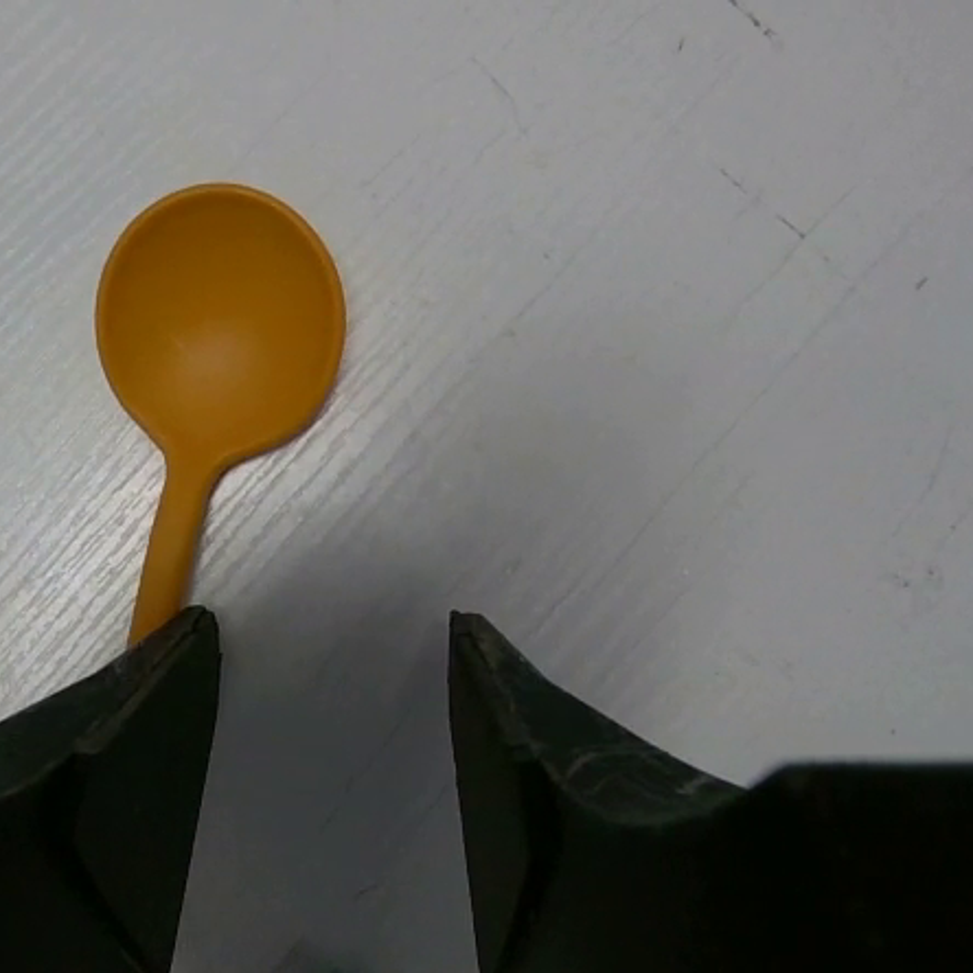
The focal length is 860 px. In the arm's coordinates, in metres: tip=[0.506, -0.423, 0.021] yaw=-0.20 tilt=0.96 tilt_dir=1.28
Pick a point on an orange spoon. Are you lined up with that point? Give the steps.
Orange spoon: pixel (218, 307)
Going straight down, the gripper lands at: (328, 630)
Error right in the picture ~ -0.019 m
Error up in the picture ~ 0.055 m
Picture right, in the arm's axes = (cos(yaw), sin(yaw)) = (cos(-0.20), sin(-0.20)) = (0.980, -0.199)
Picture up, in the arm's axes = (-sin(yaw), cos(yaw)) = (0.199, 0.980)
Move = error right * picture right + error up * picture up = -0.019 * (0.980, -0.199) + 0.055 * (0.199, 0.980) = (-0.008, 0.058) m
Goal = tip + move = (0.506, -0.423) + (-0.008, 0.058) = (0.498, -0.365) m
Distance to move = sqrt((-0.008)**2 + 0.058**2) = 0.059 m
Lined up (within 0.02 m)? 0.059 >= 0.02, so no
